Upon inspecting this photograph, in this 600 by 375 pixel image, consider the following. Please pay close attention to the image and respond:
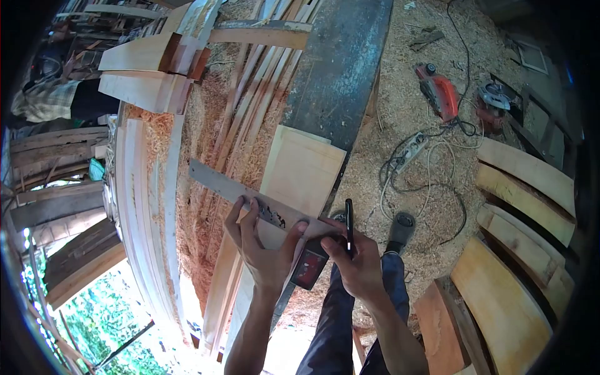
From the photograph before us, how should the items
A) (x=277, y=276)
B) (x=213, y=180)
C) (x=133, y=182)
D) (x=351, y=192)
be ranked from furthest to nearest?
(x=351, y=192) → (x=133, y=182) → (x=213, y=180) → (x=277, y=276)

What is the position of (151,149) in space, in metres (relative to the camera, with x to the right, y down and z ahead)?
(-0.424, -0.113, 0.444)

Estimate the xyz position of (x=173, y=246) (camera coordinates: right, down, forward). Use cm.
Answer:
(-44.3, 21.2, 57.8)

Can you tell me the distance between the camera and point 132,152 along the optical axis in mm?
413

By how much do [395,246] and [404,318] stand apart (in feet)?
1.270

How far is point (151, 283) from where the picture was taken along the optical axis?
1.900ft

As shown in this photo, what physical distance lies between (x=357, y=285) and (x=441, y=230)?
77.6cm

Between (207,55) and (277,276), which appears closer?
(277,276)

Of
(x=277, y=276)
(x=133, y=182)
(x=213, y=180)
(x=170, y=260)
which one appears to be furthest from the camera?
(x=170, y=260)

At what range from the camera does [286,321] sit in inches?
45.77

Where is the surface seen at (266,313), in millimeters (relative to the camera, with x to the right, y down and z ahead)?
(-46, 198, 256)

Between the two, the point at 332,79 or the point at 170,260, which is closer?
the point at 332,79

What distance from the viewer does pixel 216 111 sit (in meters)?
0.887

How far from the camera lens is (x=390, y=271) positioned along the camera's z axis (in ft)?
2.000

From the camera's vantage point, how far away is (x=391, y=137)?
0.730m

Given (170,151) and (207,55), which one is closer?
(207,55)

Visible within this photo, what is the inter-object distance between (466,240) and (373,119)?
0.748m

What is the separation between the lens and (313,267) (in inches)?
11.00

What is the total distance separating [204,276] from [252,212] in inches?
35.47

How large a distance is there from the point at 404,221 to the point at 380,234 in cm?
15.5

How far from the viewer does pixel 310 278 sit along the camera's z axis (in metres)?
0.284

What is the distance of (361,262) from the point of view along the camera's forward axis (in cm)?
22.7

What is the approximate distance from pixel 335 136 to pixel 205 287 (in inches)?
42.98
